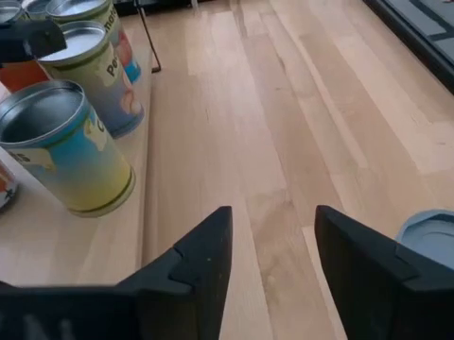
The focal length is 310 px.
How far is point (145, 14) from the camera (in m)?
0.614
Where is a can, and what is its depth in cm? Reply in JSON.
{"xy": [44, 124], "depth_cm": 22.0}
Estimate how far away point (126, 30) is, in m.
0.580
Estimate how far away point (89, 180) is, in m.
0.243
